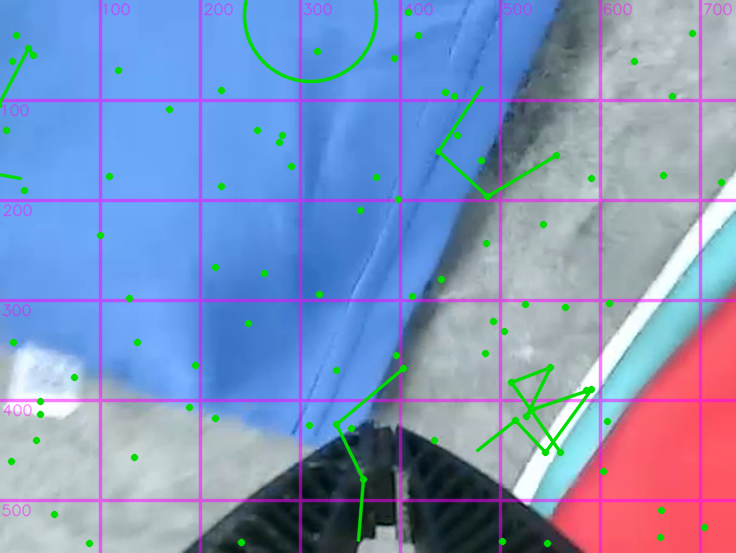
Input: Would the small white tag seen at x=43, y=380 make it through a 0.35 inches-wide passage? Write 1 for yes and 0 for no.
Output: 0
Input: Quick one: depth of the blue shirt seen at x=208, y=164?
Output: about 7.3 inches
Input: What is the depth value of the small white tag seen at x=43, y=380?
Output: about 8.0 inches
